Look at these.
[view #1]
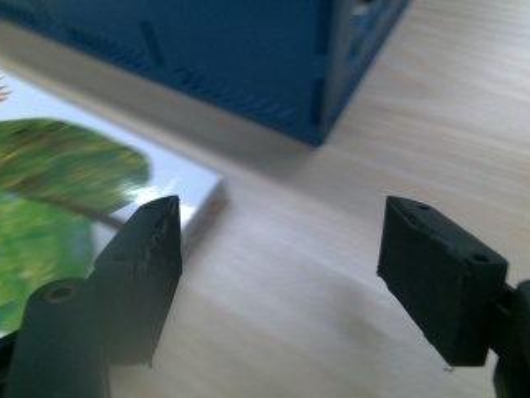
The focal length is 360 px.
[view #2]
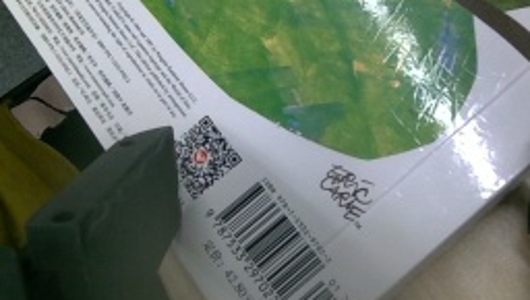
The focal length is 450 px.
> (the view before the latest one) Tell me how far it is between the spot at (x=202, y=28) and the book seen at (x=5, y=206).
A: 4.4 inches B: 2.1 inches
A
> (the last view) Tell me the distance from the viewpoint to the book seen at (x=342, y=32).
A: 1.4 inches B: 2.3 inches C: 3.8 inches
C
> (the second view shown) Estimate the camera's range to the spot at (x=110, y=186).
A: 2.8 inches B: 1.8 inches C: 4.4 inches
A
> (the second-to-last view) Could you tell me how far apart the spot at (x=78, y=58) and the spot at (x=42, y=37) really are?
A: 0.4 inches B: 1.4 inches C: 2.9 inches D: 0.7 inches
B
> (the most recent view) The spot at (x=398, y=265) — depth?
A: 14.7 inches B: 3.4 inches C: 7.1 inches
B
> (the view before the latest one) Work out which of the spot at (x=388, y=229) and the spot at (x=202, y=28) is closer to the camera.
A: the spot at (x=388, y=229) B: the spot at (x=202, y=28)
A
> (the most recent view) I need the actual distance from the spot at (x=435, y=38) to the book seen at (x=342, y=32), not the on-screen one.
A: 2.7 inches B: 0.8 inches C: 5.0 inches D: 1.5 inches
B
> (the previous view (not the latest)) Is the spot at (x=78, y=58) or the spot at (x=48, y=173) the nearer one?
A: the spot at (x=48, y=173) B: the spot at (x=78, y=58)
A
